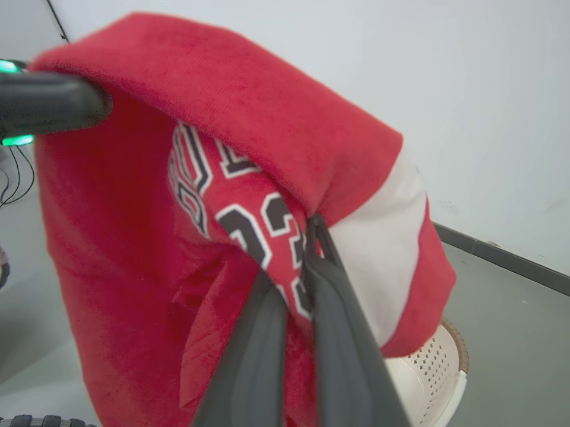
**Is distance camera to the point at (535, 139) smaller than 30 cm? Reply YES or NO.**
NO

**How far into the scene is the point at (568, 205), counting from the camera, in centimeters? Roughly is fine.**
It's roughly 44 cm from the lens.

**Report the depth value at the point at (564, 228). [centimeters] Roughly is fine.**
About 46 cm from the camera.

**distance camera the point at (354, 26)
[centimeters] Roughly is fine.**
Estimated at 56 cm.

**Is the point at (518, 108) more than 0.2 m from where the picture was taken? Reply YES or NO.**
YES

